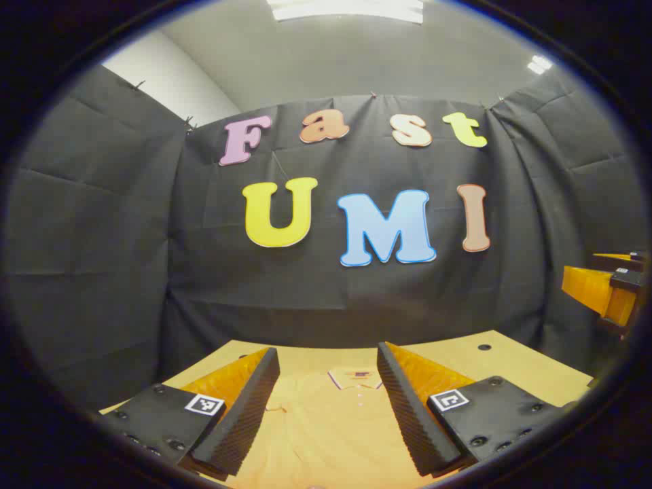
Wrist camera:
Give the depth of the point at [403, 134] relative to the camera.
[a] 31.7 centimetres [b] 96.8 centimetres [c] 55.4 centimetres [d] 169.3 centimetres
[c]
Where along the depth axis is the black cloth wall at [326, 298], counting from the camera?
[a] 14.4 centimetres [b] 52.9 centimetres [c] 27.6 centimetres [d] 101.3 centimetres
[b]
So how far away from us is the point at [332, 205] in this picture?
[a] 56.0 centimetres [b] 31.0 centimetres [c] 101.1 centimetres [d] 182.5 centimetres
[a]
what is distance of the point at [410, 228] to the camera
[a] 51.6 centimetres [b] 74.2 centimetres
[a]
